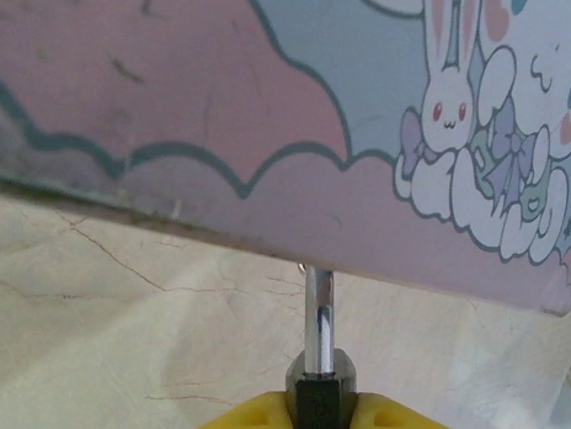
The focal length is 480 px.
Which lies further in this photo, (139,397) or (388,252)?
(139,397)

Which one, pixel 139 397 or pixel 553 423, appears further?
pixel 553 423

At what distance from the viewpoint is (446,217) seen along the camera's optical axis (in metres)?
0.08

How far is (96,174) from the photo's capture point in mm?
47

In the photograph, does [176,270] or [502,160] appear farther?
[176,270]

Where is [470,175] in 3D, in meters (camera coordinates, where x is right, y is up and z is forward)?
(0.032, 0.007, 0.081)

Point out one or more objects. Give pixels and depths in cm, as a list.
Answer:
- padlock (323, 390): 7.6 cm

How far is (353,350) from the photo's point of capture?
0.20 metres

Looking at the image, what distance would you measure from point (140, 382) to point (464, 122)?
0.11 m

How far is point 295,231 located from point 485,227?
46 mm

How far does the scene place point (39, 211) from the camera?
10.3 centimetres

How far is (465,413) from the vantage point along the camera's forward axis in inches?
12.41

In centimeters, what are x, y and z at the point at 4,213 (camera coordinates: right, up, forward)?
(-5.5, 0.0, 9.9)

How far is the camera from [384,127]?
0.217 ft

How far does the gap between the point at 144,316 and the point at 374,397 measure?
6.7 cm

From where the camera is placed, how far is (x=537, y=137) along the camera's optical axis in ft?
0.30

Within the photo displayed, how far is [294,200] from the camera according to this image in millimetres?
60

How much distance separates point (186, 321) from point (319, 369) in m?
0.07
